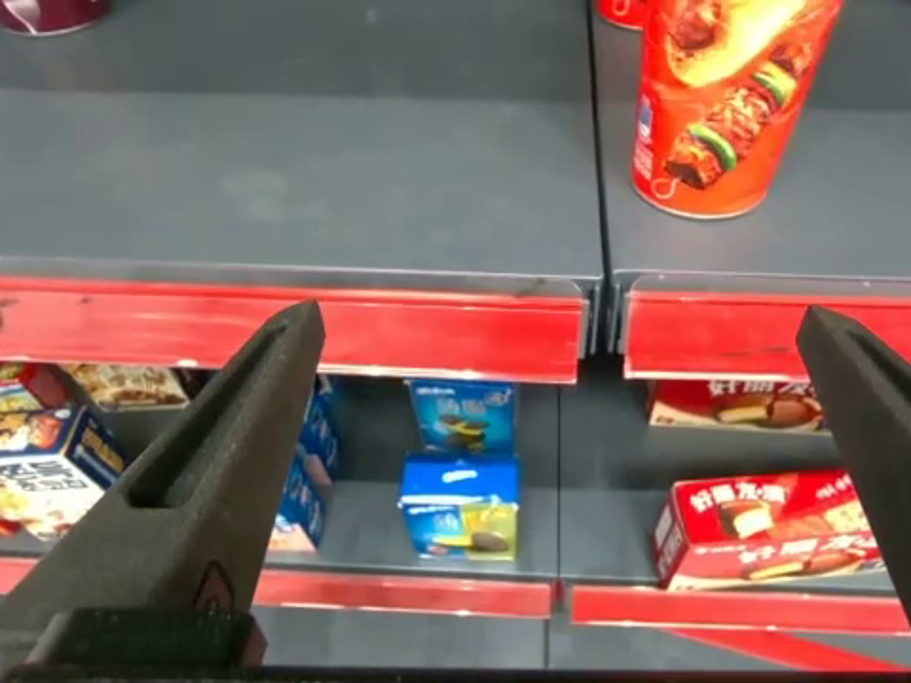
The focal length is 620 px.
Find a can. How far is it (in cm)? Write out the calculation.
Position in the image: (733, 50)
Edge pixels: (639, 97), (798, 112)
Size in the image = sqrt((798 - 639)^2 + (112 - 97)^2) = 160 px
Actual size ≈ 6.3 cm
Distance from the camera = focal length * actual size / size in the image = 620 * 6.3 / 160 = 24.4 cm
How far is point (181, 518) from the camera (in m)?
0.07
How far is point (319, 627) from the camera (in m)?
0.91
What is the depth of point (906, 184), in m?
0.29
